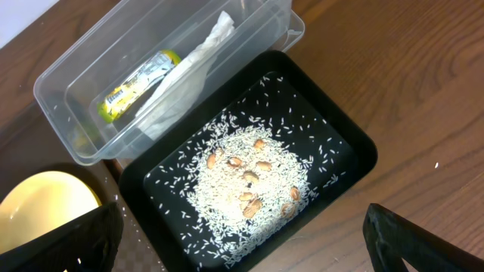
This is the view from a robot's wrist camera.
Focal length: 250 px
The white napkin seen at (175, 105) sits 236 mm from the gripper's fingertips.
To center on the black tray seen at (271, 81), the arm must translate right.
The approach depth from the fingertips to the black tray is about 265 mm.
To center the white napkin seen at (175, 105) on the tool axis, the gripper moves 81 mm to the left and 22 mm down.
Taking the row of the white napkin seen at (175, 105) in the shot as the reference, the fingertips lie below it.
